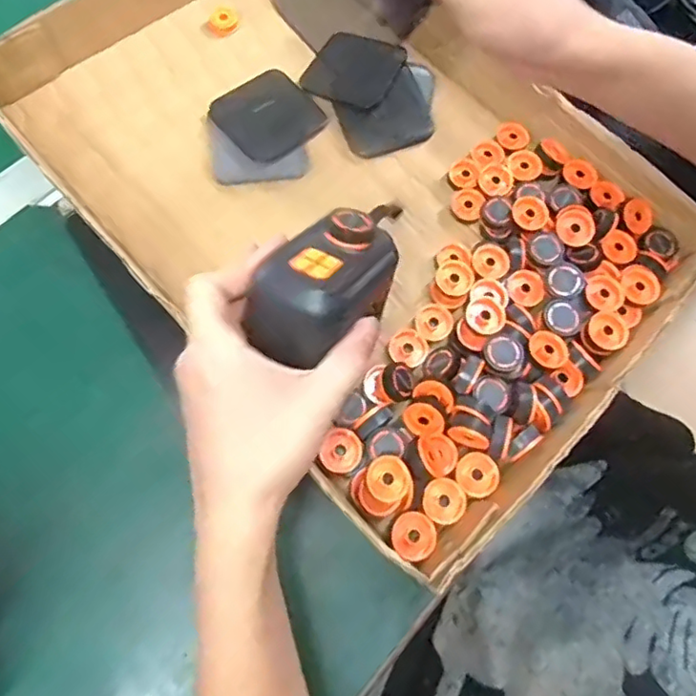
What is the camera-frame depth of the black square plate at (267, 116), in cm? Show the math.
Edge pixels: (238, 86), (299, 148)
Real span across the view ~ 7.0 cm
Span in the image = sqrt((299 - 238)**2 + (148 - 86)**2) = 87 px
Focal length ~ 590 px
Depth = focal length * real span / span in the image = 590 * 7.0 / 87 = 47.5 cm
